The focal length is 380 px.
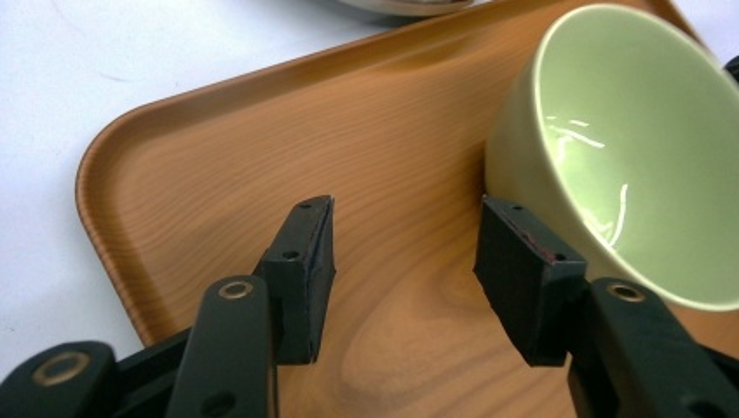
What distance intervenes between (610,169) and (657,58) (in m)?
0.056

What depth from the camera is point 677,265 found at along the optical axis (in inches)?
6.37

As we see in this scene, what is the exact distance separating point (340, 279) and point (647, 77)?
171mm

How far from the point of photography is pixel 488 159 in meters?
0.160

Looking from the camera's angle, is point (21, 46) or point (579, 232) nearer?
point (579, 232)

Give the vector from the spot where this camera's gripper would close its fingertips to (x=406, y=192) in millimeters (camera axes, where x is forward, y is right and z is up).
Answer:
(60, 7, 15)

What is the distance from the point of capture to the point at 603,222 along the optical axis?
7.59 inches

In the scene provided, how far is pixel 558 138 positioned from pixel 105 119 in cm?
20.9

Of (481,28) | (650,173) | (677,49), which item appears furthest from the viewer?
(481,28)

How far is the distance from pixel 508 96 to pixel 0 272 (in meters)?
0.185

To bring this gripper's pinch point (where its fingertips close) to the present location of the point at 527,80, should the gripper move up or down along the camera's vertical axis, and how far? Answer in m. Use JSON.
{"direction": "up", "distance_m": 0.052}

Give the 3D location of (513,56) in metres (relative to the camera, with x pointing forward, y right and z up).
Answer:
(0.223, 0.085, 0.091)

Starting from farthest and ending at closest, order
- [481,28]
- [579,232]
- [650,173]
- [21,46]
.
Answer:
[481,28]
[650,173]
[21,46]
[579,232]

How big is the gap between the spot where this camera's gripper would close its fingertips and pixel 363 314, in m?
0.052

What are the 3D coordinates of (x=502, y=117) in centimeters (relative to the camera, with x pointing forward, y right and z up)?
(14.7, 5.2, 3.6)

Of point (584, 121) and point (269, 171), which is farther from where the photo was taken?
point (584, 121)

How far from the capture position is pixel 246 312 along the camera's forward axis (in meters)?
0.063

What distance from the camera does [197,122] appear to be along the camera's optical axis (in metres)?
0.152

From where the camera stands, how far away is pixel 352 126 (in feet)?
0.574

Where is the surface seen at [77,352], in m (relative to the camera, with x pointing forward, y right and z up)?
(0.056, -0.043, -0.021)

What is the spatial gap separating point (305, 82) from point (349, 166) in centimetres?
4.4

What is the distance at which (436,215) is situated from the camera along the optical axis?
175 mm

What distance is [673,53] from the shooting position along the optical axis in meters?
0.167

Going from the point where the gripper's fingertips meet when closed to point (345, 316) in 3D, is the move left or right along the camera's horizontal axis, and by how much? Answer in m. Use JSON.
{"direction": "left", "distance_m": 0.019}

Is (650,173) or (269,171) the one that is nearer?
(269,171)

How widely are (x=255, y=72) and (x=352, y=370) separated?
12.5 cm

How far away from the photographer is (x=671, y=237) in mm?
174
